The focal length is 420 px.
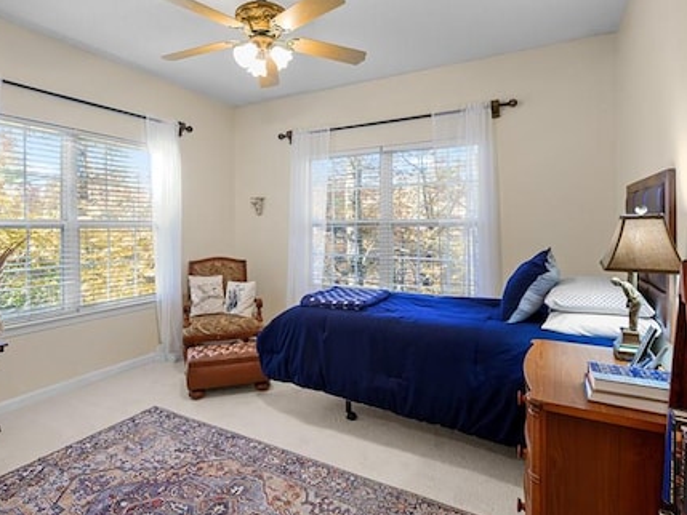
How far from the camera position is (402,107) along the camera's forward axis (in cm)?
396

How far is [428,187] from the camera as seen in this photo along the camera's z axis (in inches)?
155

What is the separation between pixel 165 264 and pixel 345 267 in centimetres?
178

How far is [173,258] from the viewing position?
4.00m

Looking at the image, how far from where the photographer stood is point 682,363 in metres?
1.00

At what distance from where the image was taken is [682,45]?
5.83ft

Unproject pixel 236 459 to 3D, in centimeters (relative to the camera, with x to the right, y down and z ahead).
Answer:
(-62, 114, 243)

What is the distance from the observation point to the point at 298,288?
174 inches

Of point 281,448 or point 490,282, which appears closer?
point 281,448

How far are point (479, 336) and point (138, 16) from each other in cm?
301

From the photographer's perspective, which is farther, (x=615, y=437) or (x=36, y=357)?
(x=36, y=357)

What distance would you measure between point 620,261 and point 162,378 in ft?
11.2

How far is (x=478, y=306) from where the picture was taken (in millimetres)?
3206

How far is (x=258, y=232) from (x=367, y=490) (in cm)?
315

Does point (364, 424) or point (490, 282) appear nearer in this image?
point (364, 424)

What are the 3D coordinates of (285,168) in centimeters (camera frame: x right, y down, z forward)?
(-65, -100, 457)

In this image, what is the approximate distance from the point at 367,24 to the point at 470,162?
4.76ft

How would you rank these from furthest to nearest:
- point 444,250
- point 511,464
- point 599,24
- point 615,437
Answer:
point 444,250
point 599,24
point 511,464
point 615,437

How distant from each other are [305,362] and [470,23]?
2.65m

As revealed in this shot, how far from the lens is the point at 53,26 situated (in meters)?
2.79

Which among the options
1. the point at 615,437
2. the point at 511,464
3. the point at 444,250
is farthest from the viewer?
the point at 444,250

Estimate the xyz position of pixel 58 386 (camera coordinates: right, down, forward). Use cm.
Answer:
(-225, 100, 322)

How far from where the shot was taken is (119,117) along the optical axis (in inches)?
140
